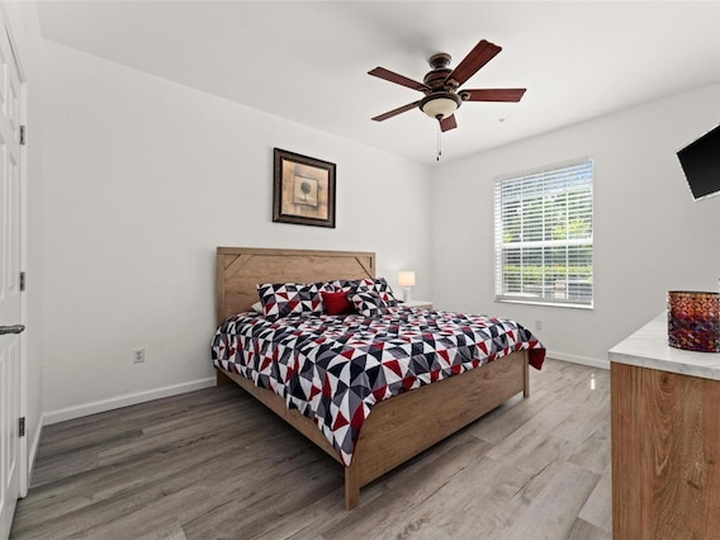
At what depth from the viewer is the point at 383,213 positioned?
15.3 feet

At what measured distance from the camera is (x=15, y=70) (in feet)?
5.36

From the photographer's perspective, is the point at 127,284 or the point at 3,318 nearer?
the point at 3,318

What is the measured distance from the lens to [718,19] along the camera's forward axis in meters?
2.08

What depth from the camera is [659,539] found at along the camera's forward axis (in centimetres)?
84

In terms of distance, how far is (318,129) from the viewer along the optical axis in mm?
3920

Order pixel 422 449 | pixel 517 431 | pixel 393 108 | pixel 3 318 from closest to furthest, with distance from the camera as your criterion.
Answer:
pixel 3 318 < pixel 422 449 < pixel 517 431 < pixel 393 108

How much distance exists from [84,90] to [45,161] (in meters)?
0.62

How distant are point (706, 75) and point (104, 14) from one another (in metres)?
4.57

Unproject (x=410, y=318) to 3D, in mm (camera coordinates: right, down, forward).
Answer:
(434, 418, 2855)

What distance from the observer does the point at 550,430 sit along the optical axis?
220cm

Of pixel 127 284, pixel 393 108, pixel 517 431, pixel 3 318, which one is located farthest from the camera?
pixel 393 108

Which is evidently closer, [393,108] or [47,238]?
[47,238]

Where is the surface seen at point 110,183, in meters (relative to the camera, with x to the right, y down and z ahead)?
(-1.95, -0.68, 2.70)

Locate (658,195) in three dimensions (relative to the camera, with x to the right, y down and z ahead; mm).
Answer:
(2868, -712, 3110)

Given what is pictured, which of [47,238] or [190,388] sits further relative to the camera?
[190,388]

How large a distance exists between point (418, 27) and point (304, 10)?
74 centimetres

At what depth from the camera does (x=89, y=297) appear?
260 centimetres

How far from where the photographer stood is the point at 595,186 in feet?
11.6

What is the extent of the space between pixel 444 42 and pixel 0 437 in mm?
3136

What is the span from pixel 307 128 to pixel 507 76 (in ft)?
6.95

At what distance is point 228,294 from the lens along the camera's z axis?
3.22m

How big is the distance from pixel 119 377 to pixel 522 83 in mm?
4124
